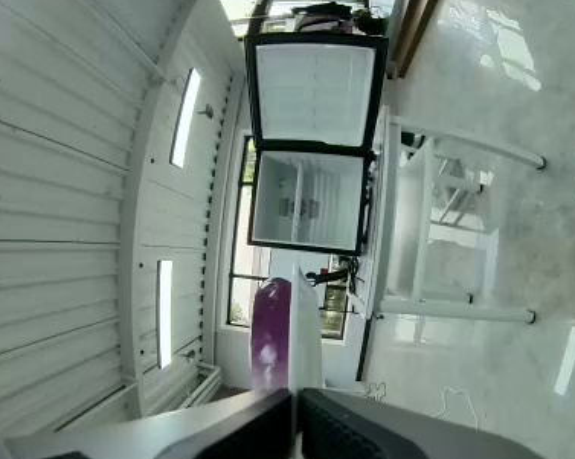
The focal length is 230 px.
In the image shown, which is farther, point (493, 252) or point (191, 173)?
point (191, 173)

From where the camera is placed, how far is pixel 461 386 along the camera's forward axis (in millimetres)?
970

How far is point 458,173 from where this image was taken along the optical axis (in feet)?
5.016

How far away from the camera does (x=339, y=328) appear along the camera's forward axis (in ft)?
10.958

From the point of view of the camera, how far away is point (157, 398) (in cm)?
233.4

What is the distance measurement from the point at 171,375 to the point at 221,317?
4.331 feet

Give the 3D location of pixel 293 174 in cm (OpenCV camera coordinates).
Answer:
(3.0, -27.9, 118.4)

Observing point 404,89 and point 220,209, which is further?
point 220,209

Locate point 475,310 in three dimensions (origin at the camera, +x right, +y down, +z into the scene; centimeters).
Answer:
(74.9, 28.8, 71.3)

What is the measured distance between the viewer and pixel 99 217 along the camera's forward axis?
1873mm

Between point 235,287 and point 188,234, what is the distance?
1210 millimetres

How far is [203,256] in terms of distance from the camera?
3.915 meters

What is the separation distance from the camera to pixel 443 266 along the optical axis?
1577 millimetres

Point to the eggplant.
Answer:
(269, 336)

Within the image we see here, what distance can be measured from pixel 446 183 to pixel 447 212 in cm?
38.6

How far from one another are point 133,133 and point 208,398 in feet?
12.905

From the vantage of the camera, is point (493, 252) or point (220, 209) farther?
point (220, 209)

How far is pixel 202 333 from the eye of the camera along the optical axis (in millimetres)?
3807
